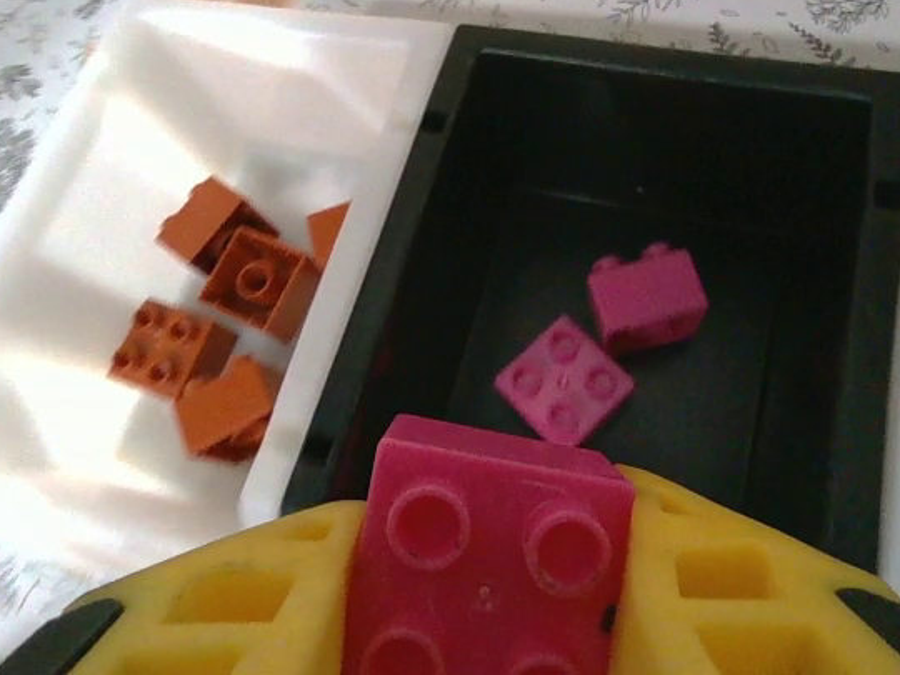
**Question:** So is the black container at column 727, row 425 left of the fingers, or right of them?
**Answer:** right

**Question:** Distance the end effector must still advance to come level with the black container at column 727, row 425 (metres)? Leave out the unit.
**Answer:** 0.095

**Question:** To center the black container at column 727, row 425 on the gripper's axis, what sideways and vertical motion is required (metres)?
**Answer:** 0.083 right, then 0.058 down

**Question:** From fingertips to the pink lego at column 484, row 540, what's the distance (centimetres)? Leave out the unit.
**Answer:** 2.3

